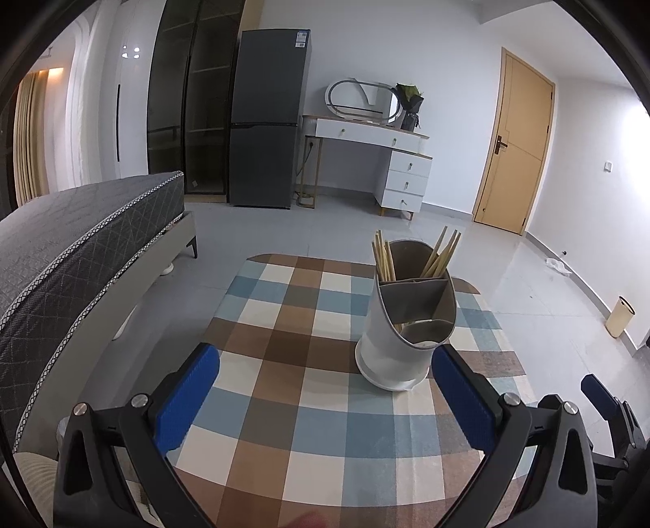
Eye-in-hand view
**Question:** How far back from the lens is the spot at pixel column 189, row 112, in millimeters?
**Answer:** 1404 millimeters.

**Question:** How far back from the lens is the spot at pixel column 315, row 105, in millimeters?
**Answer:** 1797 millimeters.

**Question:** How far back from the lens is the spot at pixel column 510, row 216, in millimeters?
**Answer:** 2335 millimeters.

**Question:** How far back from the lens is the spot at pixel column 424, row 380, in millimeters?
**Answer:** 336 millimeters.

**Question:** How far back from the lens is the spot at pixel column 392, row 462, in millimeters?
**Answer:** 229 millimeters.

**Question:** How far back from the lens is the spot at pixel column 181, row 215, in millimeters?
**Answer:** 984 millimeters.

